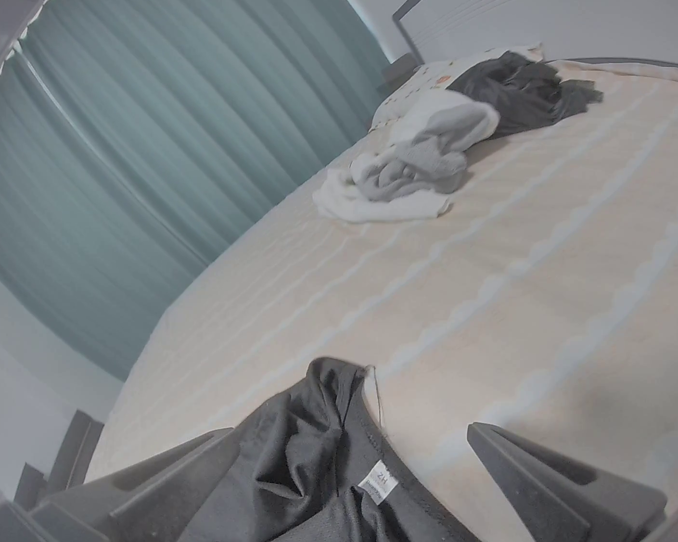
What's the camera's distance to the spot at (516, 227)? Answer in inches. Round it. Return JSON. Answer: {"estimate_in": 8}
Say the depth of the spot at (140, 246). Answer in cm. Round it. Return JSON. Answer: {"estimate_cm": 146}
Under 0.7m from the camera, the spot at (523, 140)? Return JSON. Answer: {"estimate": true}
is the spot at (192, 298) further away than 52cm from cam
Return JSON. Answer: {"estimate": true}
